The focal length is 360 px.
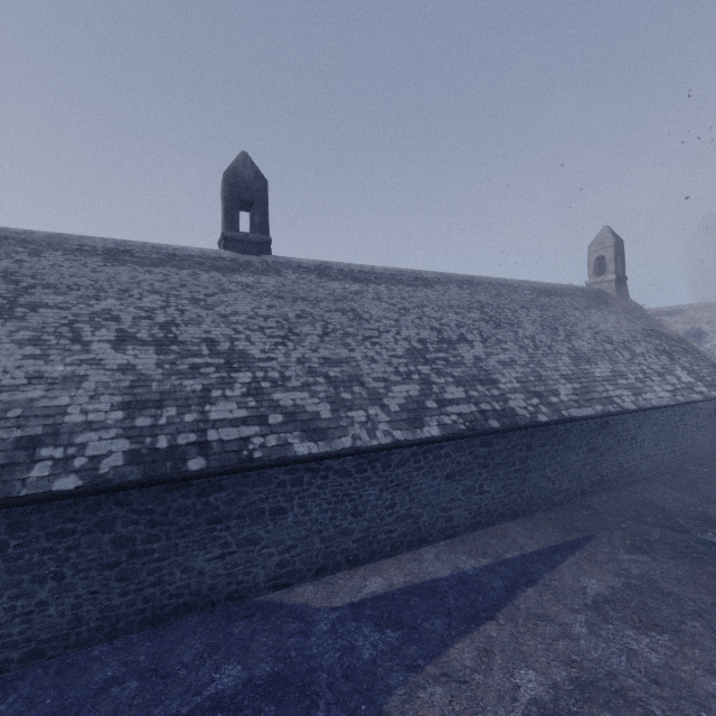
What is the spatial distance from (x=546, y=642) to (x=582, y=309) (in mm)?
17636

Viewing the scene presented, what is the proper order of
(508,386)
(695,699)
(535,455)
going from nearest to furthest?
1. (695,699)
2. (535,455)
3. (508,386)

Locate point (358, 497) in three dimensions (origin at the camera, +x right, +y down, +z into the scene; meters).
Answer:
(0.01, 3.35, 8.61)

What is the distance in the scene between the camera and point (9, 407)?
22.4 feet

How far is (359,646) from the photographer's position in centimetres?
625

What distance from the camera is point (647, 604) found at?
7125 millimetres

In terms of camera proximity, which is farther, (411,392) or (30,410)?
(411,392)

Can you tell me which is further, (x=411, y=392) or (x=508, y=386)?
(x=508, y=386)

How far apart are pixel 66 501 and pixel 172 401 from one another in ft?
8.21

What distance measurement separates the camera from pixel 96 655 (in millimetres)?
6176

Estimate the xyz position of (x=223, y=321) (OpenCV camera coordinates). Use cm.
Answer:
(-399, -108, 1059)

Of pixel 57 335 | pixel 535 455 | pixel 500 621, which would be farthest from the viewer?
pixel 535 455

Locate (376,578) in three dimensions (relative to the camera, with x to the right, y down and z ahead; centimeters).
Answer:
(42, 501, 812)

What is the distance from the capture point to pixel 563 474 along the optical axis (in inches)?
466

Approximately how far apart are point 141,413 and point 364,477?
5.13 meters

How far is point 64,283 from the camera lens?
32.4 feet

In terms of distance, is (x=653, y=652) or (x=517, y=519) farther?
(x=517, y=519)

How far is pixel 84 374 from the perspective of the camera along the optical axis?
780 centimetres

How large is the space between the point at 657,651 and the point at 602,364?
1170 cm

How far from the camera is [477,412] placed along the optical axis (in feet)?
34.9

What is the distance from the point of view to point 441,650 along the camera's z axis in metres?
6.12

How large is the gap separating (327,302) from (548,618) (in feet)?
34.7

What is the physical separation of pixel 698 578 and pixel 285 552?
29.9ft
